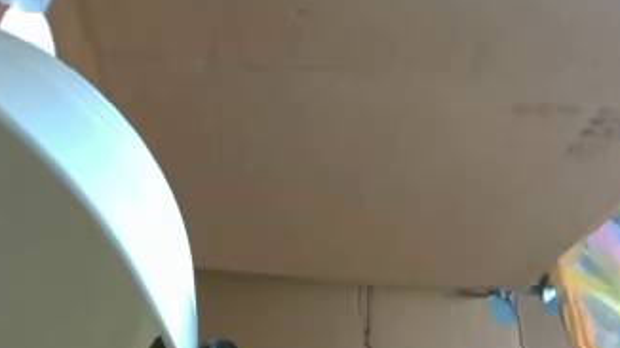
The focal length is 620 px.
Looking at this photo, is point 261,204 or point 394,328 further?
point 394,328

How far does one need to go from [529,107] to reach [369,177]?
0.830 feet

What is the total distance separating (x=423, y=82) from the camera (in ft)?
2.553

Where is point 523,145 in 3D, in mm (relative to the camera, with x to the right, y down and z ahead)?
(281, -40, 895)

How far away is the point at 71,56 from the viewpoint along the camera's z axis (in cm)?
61.6

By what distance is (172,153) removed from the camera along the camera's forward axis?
0.921m

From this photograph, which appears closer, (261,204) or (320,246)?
(261,204)

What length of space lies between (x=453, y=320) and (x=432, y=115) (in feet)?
2.176

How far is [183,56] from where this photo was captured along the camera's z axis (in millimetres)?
730

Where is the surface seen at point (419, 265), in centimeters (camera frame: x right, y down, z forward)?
(20.4, 17.6, 126.9)

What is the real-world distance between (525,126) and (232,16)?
41.8 cm

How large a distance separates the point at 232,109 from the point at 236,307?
59.4cm

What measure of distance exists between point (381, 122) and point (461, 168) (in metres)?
0.170

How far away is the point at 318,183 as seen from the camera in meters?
0.996

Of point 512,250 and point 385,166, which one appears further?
point 512,250

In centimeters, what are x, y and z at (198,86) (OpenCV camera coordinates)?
(-14.4, -11.3, 78.2)

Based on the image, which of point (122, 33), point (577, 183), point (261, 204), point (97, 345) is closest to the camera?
point (97, 345)

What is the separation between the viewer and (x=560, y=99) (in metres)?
0.810

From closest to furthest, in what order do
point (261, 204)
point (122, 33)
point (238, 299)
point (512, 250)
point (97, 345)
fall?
point (97, 345)
point (122, 33)
point (261, 204)
point (512, 250)
point (238, 299)

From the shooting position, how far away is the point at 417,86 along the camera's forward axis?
0.786m

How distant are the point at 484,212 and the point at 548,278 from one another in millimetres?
483

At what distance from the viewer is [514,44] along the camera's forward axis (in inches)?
28.35

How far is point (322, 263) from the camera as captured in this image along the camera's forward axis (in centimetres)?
127.4
